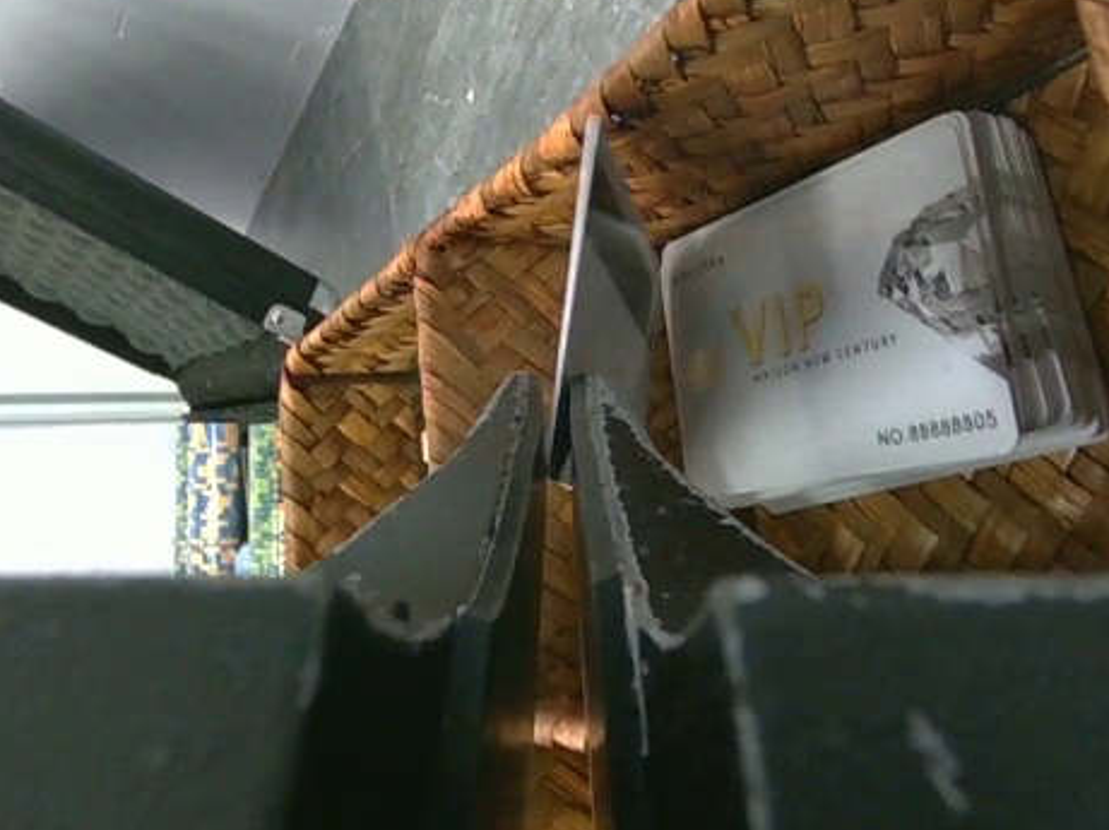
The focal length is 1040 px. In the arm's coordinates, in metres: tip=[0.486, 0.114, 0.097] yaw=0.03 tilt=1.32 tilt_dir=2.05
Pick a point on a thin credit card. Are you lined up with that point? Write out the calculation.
Thin credit card: at (605, 261)
Where the gripper would land if lowered straight down: (864, 403)
Error right in the image: about 0.001 m
Error up in the image: about 0.020 m
Image right, in the arm's axes = (cos(yaw), sin(yaw)) = (cos(0.03), sin(0.03)) = (1.000, 0.030)
Image up, in the arm's axes = (-sin(yaw), cos(yaw)) = (-0.030, 1.000)
Move = error right * image right + error up * image up = 0.001 * (1.000, 0.030) + 0.020 * (-0.030, 1.000) = (0.000, 0.020) m
New position = tip + move = (0.486, 0.114) + (0.000, 0.020) = (0.486, 0.134) m
Length of the move = sqrt(0.000^2 + 0.020^2) = 0.02000 m
Lined up (within 0.02 m)? 0.02000 >= 0.02, so no
